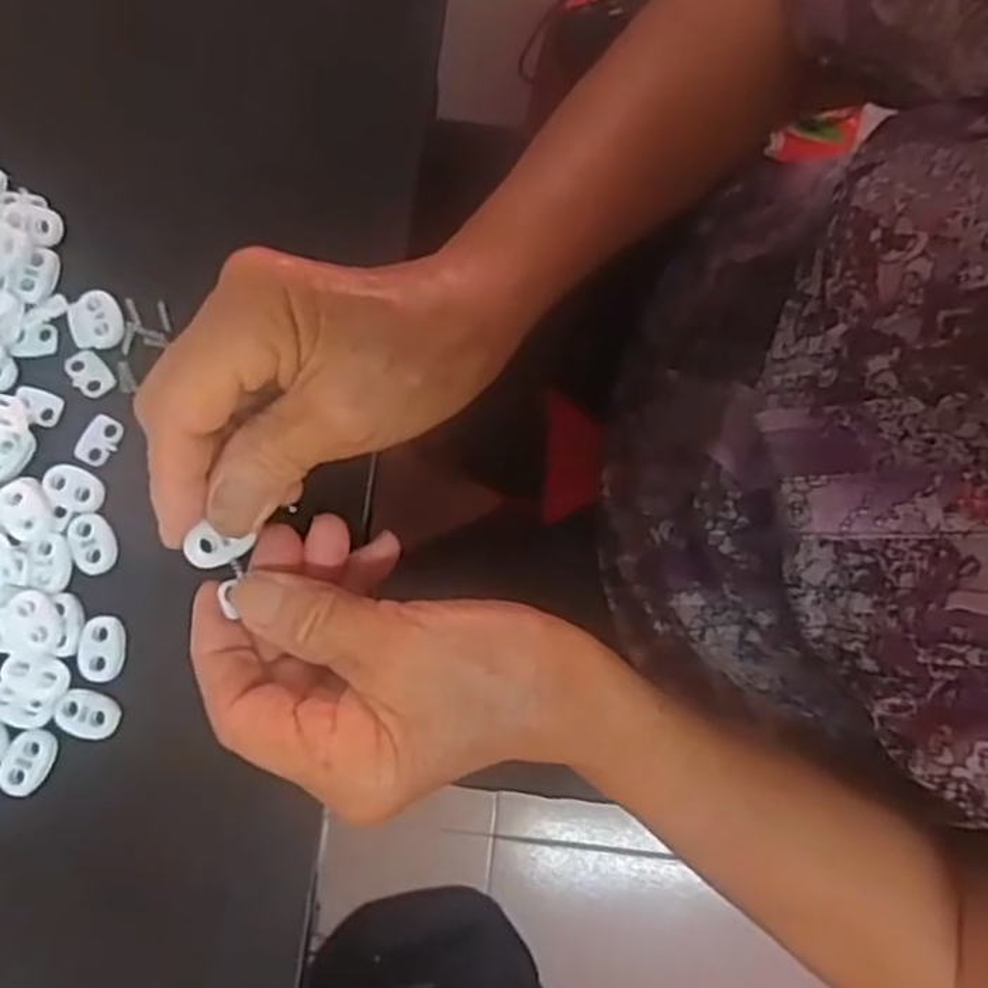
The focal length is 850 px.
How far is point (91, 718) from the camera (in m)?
0.293
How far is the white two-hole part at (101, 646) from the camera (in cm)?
30.0
